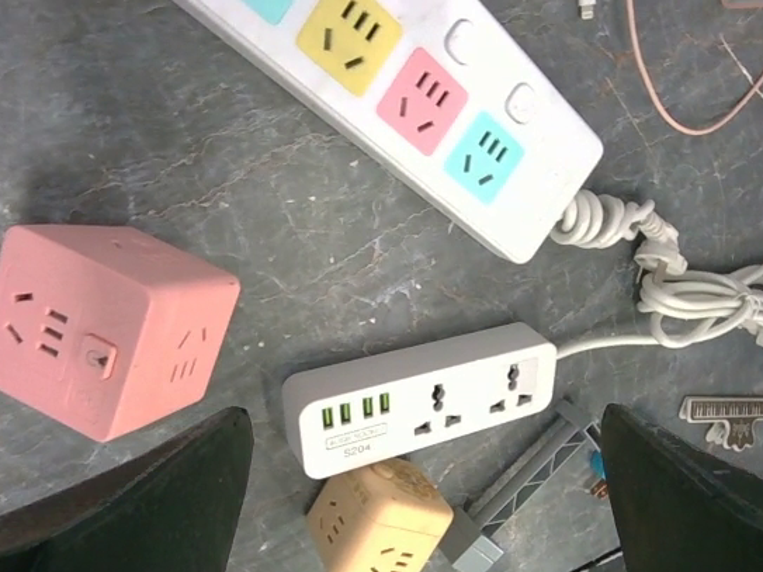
(1) To push the white adapter at x=378, y=406 away from the matte pink cube adapter at x=108, y=305, which side of the white adapter at x=378, y=406 does my hand go on, left or right, from the camera's view?
Solution: left
(2) If your eyes travel up the frame, which of the white socket strip at x=411, y=70 or the matte pink cube adapter at x=108, y=305 is the final one they meet?
Solution: the white socket strip
(3) Suppose a laser rangefinder on the camera measures both. Which reflection returns sooner, the matte pink cube adapter at x=108, y=305 or the white adapter at x=378, y=406?
Solution: the matte pink cube adapter
(4) After rotating the image 360 degrees, is the white socket strip at x=411, y=70 on the right or left of the matte pink cube adapter at x=108, y=305?
Solution: right
(5) Would the white adapter at x=378, y=406 lead if the matte pink cube adapter at x=108, y=305 and the white adapter at x=378, y=406 got reeled in toward the camera together?
Solution: no
(6) If a banner gradually covered the image from the bottom up, which of the white socket strip at x=411, y=70 or the matte pink cube adapter at x=108, y=305 would be hidden first?
Solution: the matte pink cube adapter
